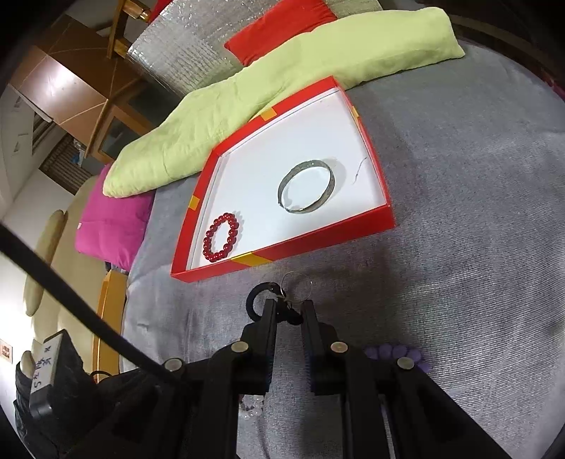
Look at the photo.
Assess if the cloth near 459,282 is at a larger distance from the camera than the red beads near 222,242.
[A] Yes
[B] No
B
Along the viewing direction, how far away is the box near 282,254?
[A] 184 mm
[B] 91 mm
A
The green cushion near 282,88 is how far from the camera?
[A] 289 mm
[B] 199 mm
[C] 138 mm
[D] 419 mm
A
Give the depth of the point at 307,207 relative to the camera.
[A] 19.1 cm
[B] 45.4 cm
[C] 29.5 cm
A
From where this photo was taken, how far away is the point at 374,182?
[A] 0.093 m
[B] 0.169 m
B
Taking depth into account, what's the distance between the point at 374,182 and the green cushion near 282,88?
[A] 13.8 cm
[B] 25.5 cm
B
